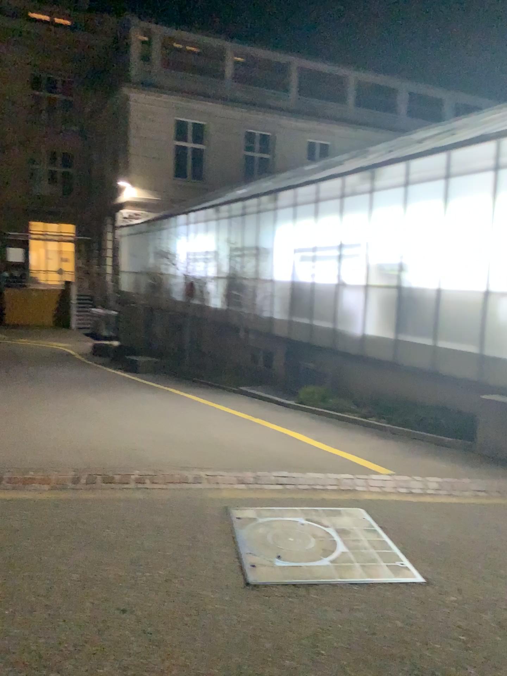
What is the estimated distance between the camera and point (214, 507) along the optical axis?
4273 mm

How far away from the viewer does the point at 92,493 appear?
435cm

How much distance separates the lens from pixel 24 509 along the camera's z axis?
401 centimetres

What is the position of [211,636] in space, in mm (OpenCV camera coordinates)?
(-200, 1486, 2723)

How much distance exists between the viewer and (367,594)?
3.17m

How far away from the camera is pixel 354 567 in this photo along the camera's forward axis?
345 centimetres

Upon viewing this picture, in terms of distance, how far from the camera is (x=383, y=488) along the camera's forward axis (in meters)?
4.83

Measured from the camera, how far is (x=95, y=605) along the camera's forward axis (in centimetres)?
293

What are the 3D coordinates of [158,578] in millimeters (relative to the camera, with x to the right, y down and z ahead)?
(-539, 1419, 3211)

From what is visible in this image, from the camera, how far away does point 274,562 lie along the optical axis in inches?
136

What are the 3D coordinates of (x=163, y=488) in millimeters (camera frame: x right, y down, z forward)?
(-721, 1284, 4555)

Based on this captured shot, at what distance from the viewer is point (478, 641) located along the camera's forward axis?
2801 mm

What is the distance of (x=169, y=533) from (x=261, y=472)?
1.36 metres

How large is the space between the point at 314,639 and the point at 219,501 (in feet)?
5.69
